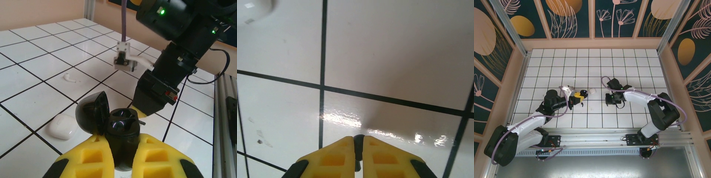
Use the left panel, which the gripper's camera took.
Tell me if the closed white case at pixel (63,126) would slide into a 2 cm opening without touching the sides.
no
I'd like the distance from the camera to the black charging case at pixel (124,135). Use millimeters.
The black charging case at pixel (124,135) appears at a camera distance of 77 mm.
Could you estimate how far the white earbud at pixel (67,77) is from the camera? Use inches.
From the viewpoint of this photo, the white earbud at pixel (67,77) is 14.6 in away.
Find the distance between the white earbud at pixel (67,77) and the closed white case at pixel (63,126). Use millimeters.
The actual distance between the white earbud at pixel (67,77) and the closed white case at pixel (63,126) is close to 153 mm.
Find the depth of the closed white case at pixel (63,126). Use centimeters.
The camera sees the closed white case at pixel (63,126) at a depth of 25.5 cm.
